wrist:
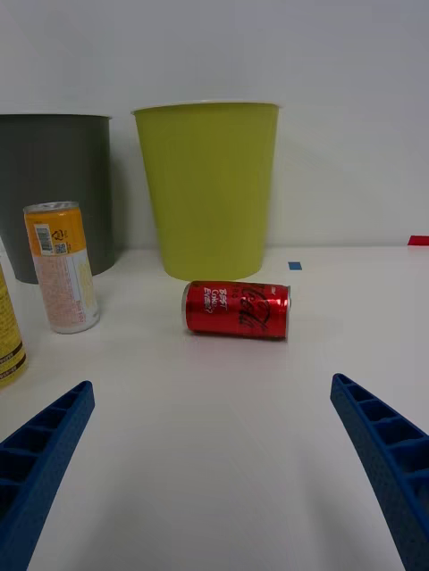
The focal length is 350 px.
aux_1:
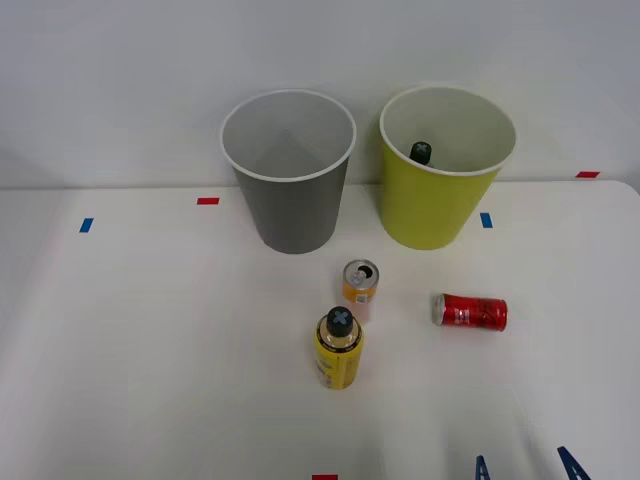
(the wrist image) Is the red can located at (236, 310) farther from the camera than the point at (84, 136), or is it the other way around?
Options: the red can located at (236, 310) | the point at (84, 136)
the point at (84, 136)
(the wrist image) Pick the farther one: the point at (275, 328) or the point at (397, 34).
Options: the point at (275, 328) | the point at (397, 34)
the point at (397, 34)
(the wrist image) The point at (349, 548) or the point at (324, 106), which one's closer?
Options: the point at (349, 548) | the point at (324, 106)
the point at (349, 548)
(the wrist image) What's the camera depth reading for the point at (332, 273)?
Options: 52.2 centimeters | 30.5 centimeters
52.2 centimeters
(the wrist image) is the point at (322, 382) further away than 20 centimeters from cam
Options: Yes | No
Yes
